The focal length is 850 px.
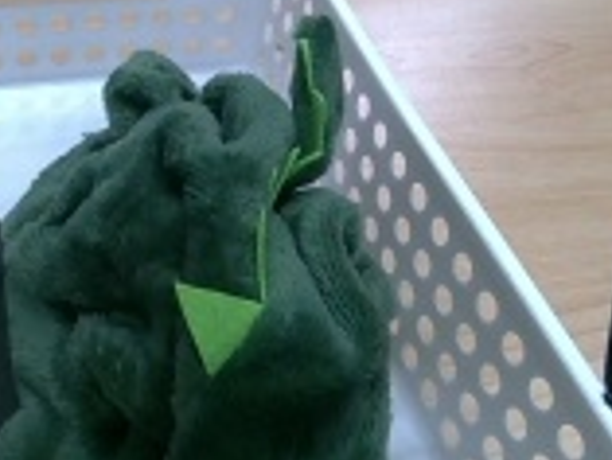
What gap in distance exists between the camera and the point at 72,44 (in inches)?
13.39

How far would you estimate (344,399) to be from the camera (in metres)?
0.18

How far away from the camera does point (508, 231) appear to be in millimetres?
350

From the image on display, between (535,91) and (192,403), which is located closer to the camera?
(192,403)

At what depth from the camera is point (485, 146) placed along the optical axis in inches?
15.12

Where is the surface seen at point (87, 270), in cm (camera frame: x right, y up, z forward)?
(-5.5, -1.0, 20.8)

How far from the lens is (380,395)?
0.628 ft

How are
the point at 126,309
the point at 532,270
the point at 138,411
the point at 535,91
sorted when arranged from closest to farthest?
the point at 138,411, the point at 126,309, the point at 532,270, the point at 535,91

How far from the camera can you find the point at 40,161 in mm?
320

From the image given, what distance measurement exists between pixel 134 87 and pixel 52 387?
0.312 ft

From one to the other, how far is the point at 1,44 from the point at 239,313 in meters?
0.21

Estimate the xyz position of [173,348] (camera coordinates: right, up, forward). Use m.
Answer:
(-0.030, -0.026, 0.185)

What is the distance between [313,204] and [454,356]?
0.08 metres

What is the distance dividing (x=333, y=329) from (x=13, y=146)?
19.8cm

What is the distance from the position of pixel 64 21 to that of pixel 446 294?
0.617 feet

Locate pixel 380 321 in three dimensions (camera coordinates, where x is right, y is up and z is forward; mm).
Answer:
(15, -20, 185)

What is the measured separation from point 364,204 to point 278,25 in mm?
98

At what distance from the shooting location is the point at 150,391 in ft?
0.61

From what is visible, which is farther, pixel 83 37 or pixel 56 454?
pixel 83 37

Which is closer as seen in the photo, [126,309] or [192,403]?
[192,403]

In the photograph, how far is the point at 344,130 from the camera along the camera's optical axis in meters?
0.30

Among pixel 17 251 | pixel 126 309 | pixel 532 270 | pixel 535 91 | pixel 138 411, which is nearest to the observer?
pixel 138 411

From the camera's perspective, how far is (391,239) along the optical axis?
280 millimetres
